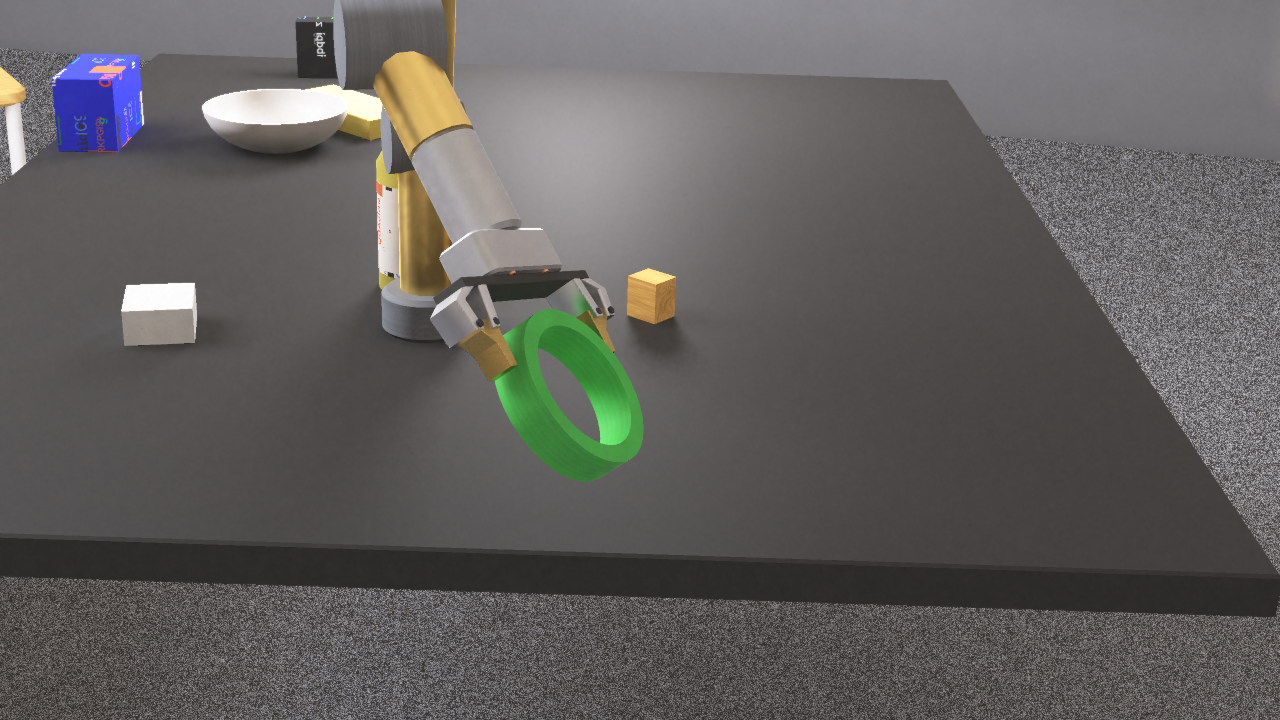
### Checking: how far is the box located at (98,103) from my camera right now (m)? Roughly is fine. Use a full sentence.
Looking through the camera, the box located at (98,103) is about 1.8 m away.

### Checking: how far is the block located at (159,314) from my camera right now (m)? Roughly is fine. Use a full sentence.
Looking through the camera, the block located at (159,314) is about 1.3 m away.

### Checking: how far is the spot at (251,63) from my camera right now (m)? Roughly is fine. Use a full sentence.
Looking through the camera, the spot at (251,63) is about 2.2 m away.

